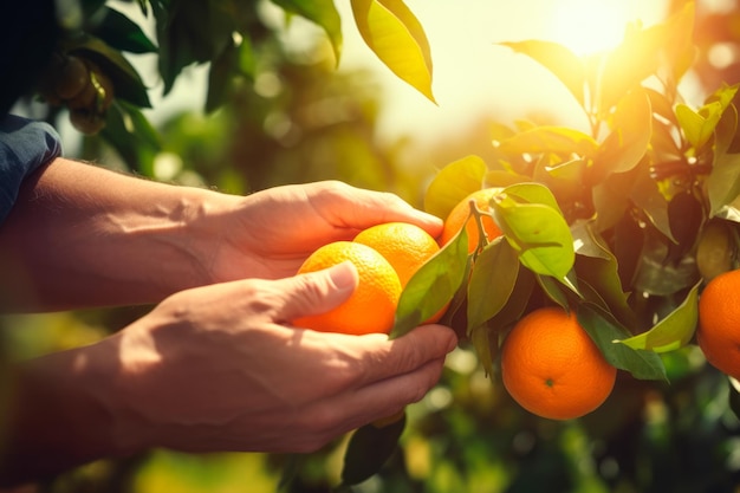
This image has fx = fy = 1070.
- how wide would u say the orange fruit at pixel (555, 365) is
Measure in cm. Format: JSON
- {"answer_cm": 7.3}
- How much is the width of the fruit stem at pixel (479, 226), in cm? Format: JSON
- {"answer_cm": 0.4}
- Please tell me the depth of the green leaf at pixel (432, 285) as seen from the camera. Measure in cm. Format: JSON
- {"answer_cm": 61.8}
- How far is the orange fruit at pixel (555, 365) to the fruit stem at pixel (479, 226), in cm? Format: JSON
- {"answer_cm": 9.7}
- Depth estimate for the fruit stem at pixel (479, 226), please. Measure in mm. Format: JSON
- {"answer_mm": 652}
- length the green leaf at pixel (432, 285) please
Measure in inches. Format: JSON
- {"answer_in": 2.9}
